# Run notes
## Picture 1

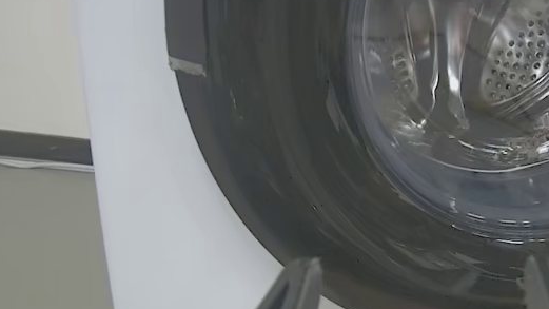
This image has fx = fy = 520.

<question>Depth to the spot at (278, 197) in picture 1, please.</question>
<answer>14.1 inches</answer>
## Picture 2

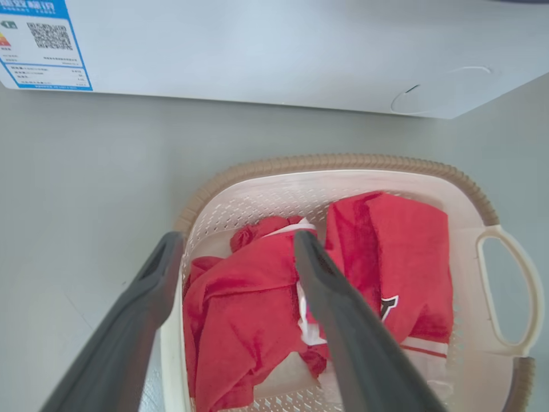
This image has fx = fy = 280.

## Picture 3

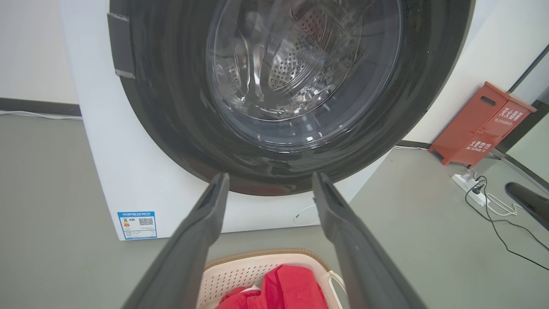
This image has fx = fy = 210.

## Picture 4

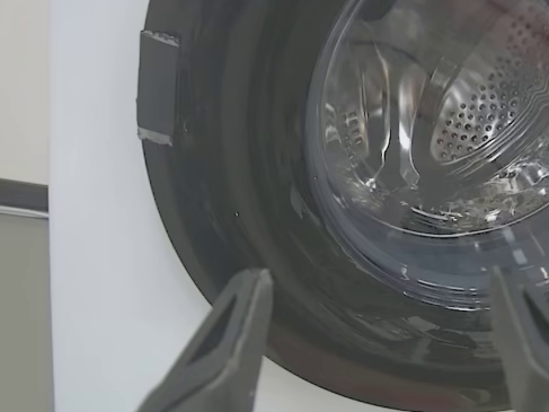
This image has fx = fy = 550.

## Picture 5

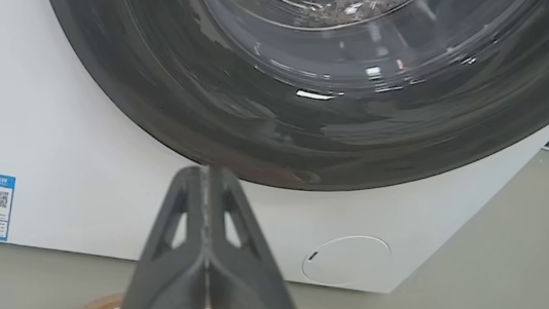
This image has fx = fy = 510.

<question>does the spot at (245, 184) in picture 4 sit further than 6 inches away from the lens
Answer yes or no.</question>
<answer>Yes</answer>
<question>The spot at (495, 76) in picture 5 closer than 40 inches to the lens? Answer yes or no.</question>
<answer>Yes</answer>
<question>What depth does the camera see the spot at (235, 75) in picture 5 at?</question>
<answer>16.0 inches</answer>
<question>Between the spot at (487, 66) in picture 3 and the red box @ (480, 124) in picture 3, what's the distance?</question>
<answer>11.6 inches</answer>
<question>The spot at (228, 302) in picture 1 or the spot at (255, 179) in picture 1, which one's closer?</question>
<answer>The spot at (255, 179) in picture 1</answer>
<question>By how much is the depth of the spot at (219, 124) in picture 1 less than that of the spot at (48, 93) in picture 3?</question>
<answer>16.0 inches</answer>
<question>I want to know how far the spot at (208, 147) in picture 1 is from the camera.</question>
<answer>13.4 inches</answer>
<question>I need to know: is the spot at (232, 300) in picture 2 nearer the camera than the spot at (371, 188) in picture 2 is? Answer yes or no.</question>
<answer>Yes</answer>
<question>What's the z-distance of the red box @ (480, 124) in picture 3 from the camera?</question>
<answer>42.0 inches</answer>
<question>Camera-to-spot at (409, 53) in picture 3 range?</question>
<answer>12.6 inches</answer>
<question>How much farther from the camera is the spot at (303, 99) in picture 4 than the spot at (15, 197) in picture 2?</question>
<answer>4.5 inches</answer>
